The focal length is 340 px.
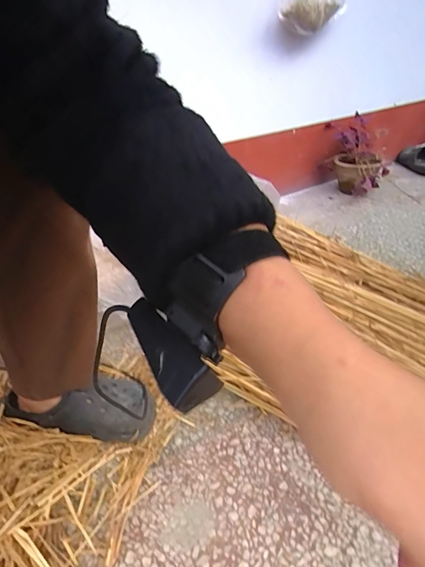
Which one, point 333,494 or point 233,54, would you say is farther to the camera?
point 233,54

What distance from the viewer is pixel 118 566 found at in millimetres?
425

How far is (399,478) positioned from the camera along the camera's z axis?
0.117 metres

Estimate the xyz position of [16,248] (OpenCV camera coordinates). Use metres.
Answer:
(-0.216, -0.038, 0.374)

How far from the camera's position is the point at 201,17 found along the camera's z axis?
1.078 meters

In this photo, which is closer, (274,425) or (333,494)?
(333,494)

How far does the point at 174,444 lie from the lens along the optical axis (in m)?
0.549

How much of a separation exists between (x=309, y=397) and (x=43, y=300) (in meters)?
0.357

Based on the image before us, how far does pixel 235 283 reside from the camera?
16.9cm

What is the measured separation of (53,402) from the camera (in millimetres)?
525

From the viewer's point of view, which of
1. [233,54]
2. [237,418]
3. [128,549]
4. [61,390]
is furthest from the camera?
[233,54]

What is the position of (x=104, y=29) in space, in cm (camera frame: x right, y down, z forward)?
(-6.2, -14.6, 19.5)

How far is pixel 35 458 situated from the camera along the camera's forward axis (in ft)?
1.655

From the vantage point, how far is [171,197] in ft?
0.576

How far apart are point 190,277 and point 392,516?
12.5 cm

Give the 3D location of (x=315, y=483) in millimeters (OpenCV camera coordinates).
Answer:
(148, 287, 488)

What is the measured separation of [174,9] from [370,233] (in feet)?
3.225

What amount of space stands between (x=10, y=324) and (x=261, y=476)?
15.98 inches

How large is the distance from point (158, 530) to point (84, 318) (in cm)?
30.0

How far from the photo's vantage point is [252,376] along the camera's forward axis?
1.889 ft

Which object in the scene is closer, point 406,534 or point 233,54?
point 406,534

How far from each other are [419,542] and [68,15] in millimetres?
269

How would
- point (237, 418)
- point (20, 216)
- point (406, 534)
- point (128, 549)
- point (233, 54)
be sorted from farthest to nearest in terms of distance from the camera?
point (233, 54) > point (237, 418) > point (128, 549) > point (20, 216) > point (406, 534)
